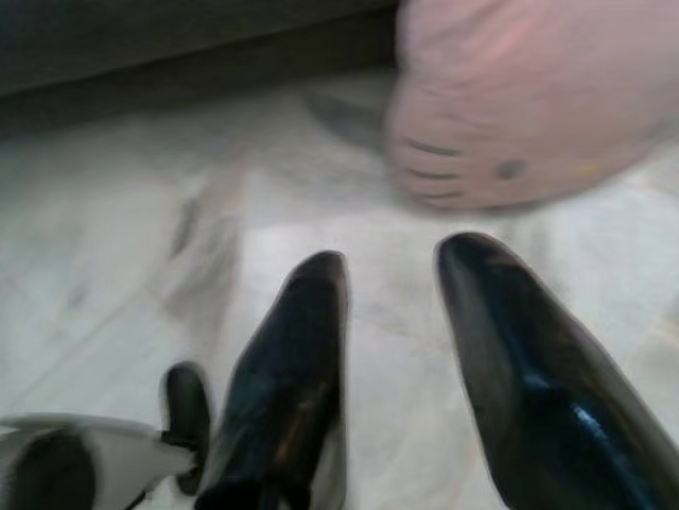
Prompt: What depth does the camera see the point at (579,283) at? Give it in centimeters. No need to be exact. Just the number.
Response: 63

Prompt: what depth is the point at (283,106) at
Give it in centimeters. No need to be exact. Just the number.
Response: 81

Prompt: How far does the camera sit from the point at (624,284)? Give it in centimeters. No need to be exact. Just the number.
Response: 62

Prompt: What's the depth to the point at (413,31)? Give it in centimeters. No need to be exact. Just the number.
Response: 41

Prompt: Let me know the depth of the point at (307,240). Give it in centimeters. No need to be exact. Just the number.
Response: 69

